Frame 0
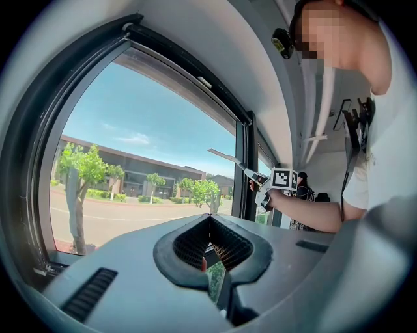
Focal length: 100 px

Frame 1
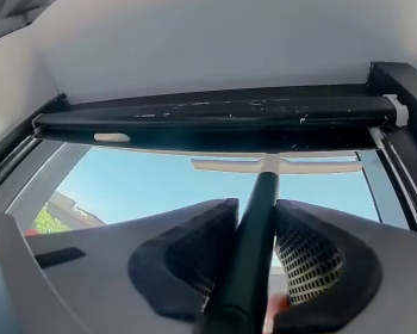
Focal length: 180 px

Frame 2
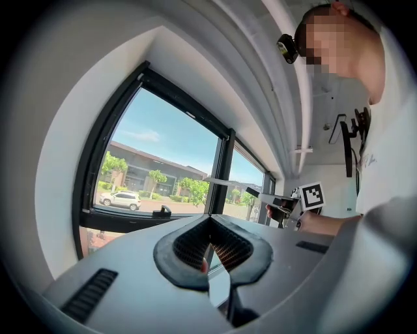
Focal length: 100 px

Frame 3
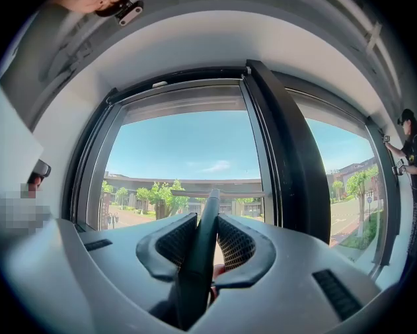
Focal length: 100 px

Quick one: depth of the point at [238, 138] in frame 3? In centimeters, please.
34 centimetres.

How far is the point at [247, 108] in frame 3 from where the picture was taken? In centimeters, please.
I'd estimate 36 centimetres.

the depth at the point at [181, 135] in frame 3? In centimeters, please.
Roughly 37 centimetres from the viewpoint.

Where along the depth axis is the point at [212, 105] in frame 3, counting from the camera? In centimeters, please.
Somewhere near 41 centimetres.

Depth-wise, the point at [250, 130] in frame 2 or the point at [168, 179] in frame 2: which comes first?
The point at [168, 179] in frame 2 is closer.

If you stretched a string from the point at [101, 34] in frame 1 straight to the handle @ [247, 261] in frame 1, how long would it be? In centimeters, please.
I'd say 48 centimetres.

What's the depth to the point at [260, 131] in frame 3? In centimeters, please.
Approximately 27 centimetres.

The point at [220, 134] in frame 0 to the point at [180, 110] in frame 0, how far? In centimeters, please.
That's roughly 27 centimetres.

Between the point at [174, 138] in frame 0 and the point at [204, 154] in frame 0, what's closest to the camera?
the point at [174, 138] in frame 0

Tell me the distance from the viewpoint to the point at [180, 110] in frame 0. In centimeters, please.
38 centimetres.

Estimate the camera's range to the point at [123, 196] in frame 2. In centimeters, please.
The point at [123, 196] in frame 2 sits about 44 centimetres away.

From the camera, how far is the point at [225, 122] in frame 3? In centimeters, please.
Somewhere near 37 centimetres.

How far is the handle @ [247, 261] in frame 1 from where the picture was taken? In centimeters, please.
Looks like 9 centimetres.

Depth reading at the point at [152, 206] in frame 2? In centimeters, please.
It's about 56 centimetres away.

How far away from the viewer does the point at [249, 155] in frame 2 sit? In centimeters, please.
139 centimetres, roughly.

